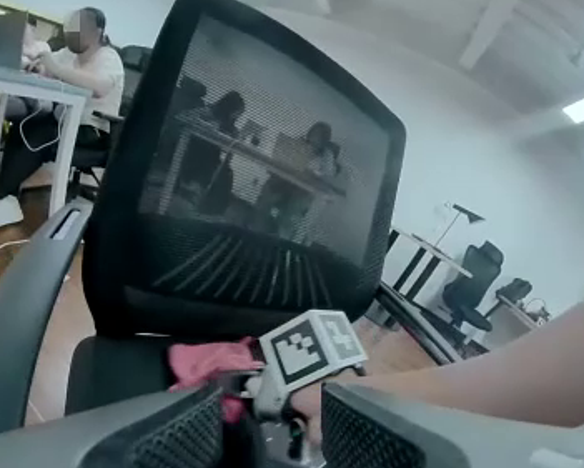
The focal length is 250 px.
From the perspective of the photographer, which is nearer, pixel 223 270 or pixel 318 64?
pixel 223 270

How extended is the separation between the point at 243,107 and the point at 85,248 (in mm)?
264

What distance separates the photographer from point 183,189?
0.280 m

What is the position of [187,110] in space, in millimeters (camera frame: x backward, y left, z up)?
(-276, 122, 151)

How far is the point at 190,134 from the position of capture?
28.1cm

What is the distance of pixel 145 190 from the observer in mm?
248

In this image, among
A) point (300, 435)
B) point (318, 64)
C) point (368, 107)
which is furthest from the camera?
point (368, 107)

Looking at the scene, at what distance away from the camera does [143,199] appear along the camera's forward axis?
247 mm

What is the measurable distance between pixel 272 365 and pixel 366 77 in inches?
123.08

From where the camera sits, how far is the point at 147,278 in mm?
269

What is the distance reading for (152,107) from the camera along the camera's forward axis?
246 mm

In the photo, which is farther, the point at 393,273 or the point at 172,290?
the point at 393,273

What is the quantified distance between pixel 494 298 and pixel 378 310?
1.608 metres

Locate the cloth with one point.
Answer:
[208, 362]

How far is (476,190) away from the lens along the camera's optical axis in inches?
95.60

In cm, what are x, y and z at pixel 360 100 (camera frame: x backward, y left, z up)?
(-44.3, -12.8, 24.8)

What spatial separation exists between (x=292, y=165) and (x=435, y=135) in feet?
9.077

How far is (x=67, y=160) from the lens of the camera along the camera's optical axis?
84.5 cm
